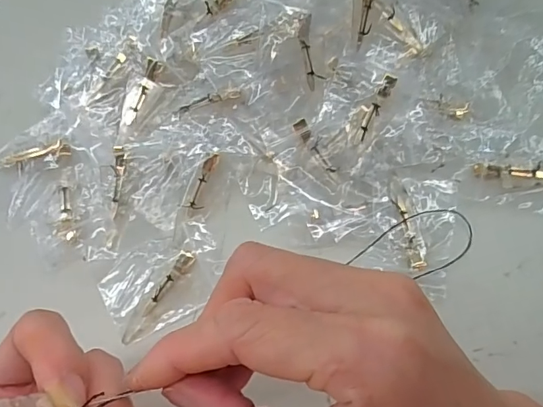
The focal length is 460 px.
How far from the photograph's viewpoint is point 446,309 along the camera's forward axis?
25.0 cm

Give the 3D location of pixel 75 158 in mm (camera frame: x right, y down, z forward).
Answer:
(-120, -28, 278)

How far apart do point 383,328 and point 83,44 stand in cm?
26.1

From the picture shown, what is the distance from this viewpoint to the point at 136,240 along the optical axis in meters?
0.269

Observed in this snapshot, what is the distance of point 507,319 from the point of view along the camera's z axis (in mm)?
250

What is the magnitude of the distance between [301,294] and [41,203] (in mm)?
199

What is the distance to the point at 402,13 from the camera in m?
0.280

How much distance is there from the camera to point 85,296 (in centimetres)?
26.2

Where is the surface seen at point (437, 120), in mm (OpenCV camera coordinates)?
(99, -49, 271)

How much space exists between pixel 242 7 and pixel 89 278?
18.6 cm

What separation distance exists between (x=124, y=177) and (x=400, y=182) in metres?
0.164

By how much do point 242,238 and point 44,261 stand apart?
11.6 cm

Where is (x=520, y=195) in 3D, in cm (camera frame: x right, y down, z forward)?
(14.5, -0.4, 26.5)

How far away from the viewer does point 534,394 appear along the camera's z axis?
23.7 centimetres

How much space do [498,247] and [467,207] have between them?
1.09 inches

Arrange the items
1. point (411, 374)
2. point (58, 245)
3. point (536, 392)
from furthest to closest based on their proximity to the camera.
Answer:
1. point (58, 245)
2. point (536, 392)
3. point (411, 374)

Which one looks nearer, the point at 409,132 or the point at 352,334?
the point at 352,334

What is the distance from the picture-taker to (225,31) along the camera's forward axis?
27.6cm

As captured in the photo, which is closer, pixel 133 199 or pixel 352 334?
pixel 352 334

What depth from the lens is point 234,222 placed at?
272mm

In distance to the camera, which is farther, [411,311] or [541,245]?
[541,245]

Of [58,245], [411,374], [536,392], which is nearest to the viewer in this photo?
[411,374]

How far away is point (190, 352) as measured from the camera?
5.43 inches
